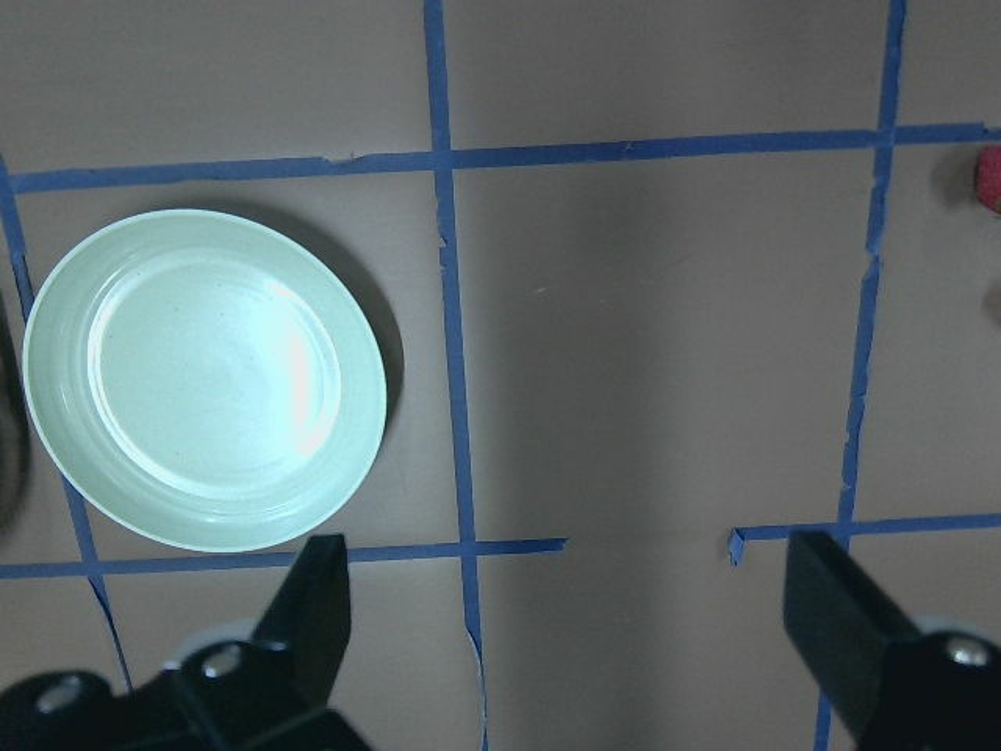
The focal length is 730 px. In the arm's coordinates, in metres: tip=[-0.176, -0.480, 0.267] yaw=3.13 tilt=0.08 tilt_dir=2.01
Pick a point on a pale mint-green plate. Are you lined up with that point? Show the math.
Pale mint-green plate: at (207, 379)
Where the gripper would land: (526, 311)
Offset right in the picture: about -0.185 m
Offset up in the picture: about -0.034 m
Picture right, in the arm's axes = (cos(yaw), sin(yaw)) = (cos(3.13), sin(3.13)) = (-1.000, 0.012)
Picture up, in the arm's axes = (-sin(yaw), cos(yaw)) = (-0.012, -1.000)
Move = offset right * picture right + offset up * picture up = -0.185 * (-1.000, 0.012) + (-0.034) * (-0.012, -1.000) = (0.185, 0.032) m
New position = tip + move = (-0.176, -0.480) + (0.185, 0.032) = (0.009, -0.448) m
Length of the move = sqrt(0.185^2 + 0.032^2) = 0.188 m
Lined up (within 0.02 m)? 0.188 >= 0.02, so no
